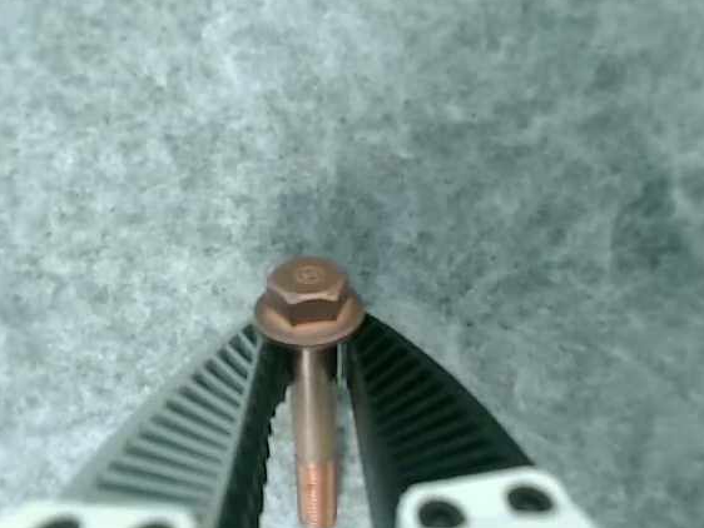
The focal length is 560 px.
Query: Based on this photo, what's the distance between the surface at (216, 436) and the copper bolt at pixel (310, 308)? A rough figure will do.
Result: 1 inch
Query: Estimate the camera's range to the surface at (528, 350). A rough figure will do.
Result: 5 inches
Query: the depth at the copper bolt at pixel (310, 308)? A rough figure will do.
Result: 4 inches
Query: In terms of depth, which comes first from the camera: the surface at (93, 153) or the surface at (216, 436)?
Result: the surface at (216, 436)
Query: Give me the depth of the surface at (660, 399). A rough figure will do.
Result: 5 inches
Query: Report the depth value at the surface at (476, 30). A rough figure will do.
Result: 5 inches
